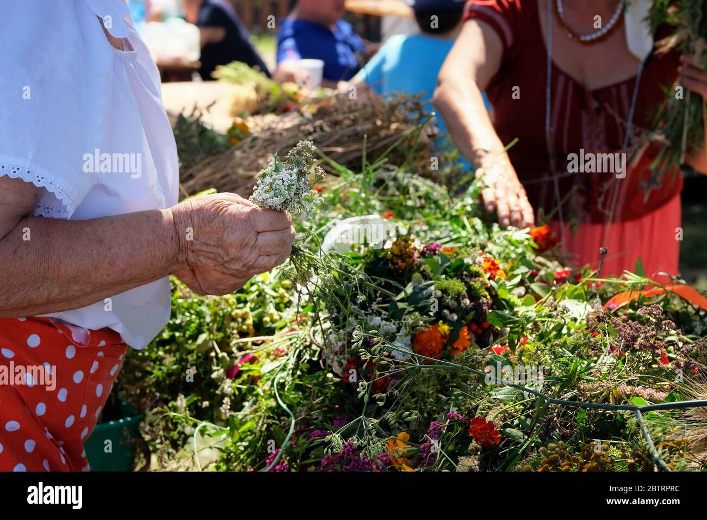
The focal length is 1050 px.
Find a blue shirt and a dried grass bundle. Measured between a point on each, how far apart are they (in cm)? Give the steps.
Blue shirt: at (410, 70), depth ~ 302.2 cm
Dried grass bundle: at (326, 135), depth ~ 241.0 cm
Offset in the image plane ~ 34.4 cm
Depth offset = 302.2 - 241.0 = 61.2 cm
Straight-line distance = sqrt(offset in the image plane**2 + depth offset**2) = sqrt(34.4**2 + 61.2**2) = 70.2 cm
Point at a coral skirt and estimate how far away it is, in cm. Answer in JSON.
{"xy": [631, 243], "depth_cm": 237.1}
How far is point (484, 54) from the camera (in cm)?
222.3
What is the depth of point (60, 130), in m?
1.490
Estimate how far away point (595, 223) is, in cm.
235.3
